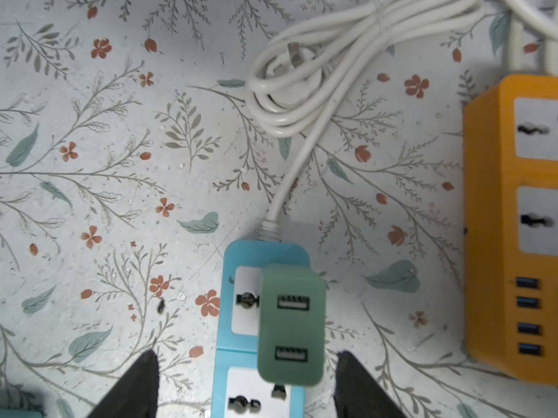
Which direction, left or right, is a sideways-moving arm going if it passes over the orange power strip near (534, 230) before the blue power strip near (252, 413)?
Left.
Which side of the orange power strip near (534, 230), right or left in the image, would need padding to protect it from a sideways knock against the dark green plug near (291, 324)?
Left.
